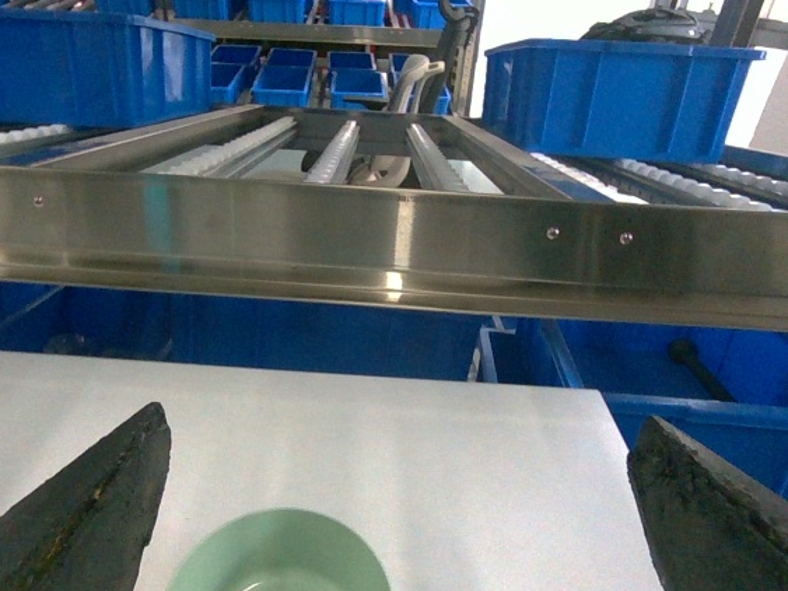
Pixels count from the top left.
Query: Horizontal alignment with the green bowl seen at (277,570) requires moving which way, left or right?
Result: left
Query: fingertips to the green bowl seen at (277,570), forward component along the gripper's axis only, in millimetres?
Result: 139
